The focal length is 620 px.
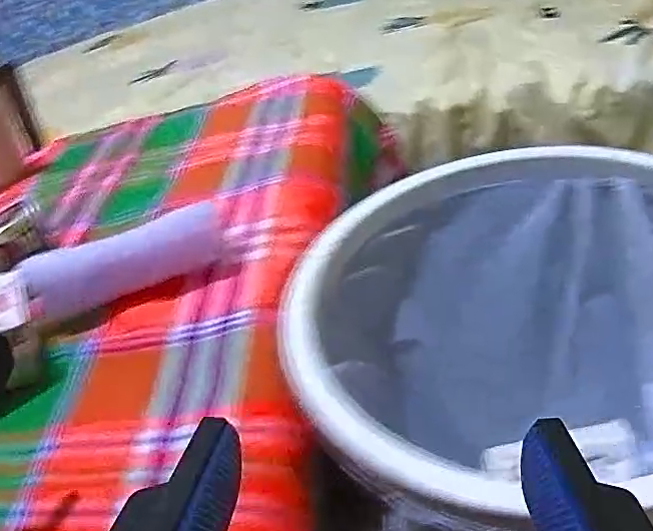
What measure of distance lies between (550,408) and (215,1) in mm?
1106

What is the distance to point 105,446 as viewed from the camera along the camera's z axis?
0.185 metres

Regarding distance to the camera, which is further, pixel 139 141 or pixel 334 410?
pixel 139 141

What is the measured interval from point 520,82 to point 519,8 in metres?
0.282

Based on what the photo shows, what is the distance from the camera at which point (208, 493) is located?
0.285 ft

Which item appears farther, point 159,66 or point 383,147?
point 159,66

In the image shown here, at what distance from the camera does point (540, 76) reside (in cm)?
51.1

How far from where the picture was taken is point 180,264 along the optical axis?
0.245 meters

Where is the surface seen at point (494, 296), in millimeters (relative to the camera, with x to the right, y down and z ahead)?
(76, 14, 274)

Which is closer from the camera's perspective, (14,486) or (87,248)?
(14,486)

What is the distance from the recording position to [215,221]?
0.822 feet

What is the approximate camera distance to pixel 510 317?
0.903 feet

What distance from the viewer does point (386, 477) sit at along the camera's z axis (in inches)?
5.98

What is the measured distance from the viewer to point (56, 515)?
16.6 cm

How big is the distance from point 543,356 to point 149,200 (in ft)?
0.719

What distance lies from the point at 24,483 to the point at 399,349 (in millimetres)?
161

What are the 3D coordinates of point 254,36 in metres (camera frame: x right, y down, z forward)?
(-0.106, -0.329, 0.847)

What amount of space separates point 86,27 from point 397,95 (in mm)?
915

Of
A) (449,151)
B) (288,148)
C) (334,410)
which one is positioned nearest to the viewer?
(334,410)

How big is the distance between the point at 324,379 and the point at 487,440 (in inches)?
4.91

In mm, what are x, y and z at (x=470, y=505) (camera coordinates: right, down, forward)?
(34, 58, 138)

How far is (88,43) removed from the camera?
3.725 ft

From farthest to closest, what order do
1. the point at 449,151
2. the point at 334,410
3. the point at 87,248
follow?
the point at 449,151 > the point at 87,248 > the point at 334,410
